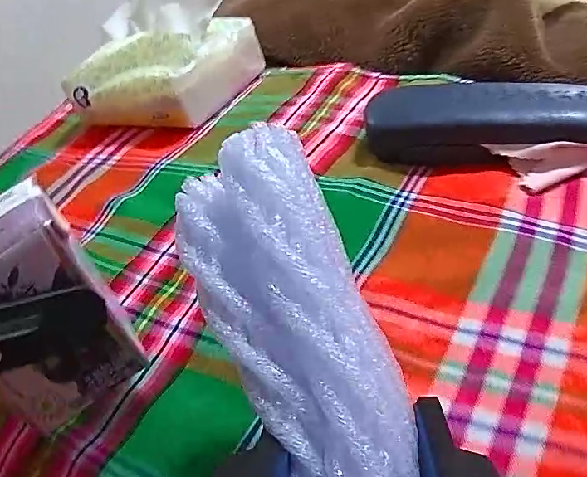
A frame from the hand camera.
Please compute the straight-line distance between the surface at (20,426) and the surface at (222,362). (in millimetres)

97 millimetres

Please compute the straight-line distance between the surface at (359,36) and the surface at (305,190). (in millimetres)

372 millimetres

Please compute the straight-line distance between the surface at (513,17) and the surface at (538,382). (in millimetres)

359 millimetres

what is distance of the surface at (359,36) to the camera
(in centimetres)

43.4 centimetres

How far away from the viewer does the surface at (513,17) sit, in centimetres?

39.0 centimetres

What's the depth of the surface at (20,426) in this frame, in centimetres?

18.6 centimetres

